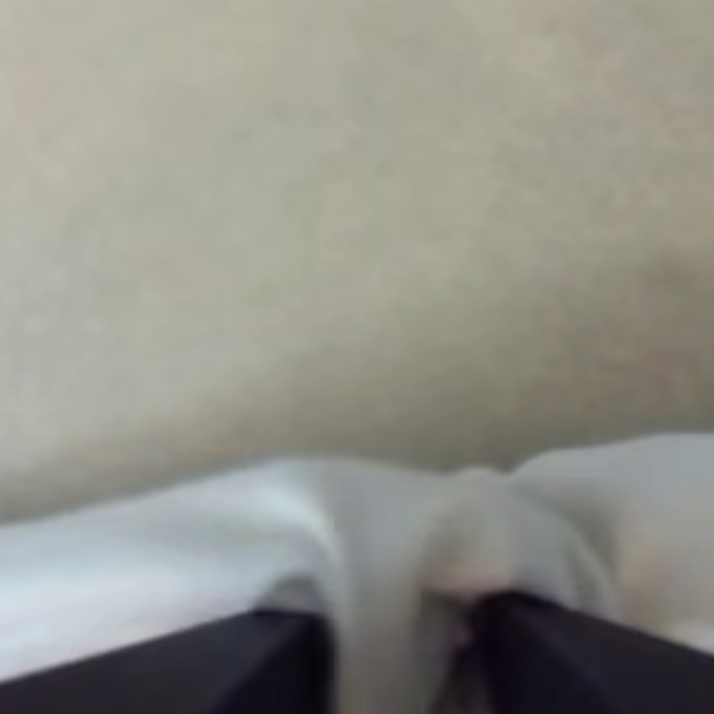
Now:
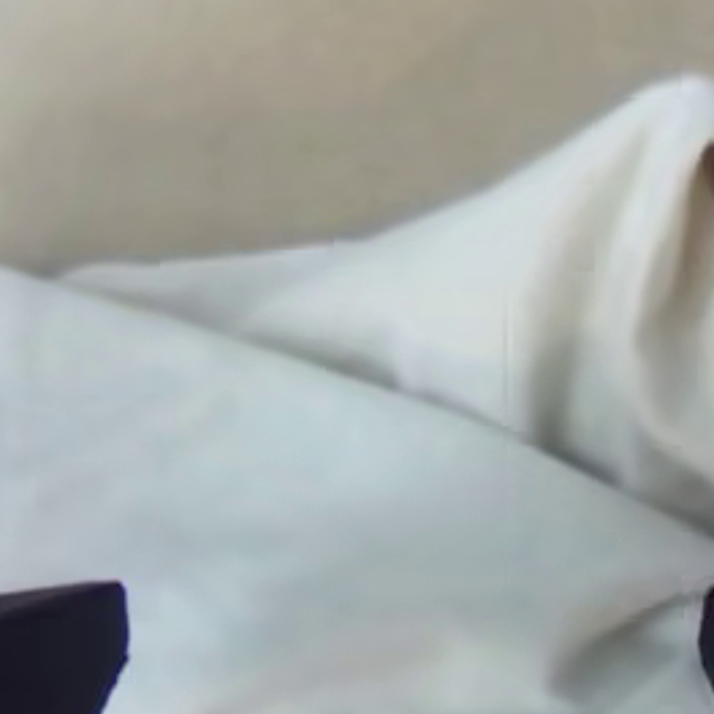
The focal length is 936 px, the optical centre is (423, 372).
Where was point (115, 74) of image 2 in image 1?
out of view
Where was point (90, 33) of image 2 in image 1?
out of view
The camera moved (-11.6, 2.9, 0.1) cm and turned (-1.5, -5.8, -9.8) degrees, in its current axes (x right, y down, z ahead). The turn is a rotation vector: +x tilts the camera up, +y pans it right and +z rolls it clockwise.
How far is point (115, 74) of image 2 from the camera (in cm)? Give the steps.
In image 1: out of view, so can't triangulate
Depth by eye ≈ 23.7 cm
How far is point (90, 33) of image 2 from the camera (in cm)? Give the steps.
In image 1: out of view, so can't triangulate
Depth by eye ≈ 24.3 cm
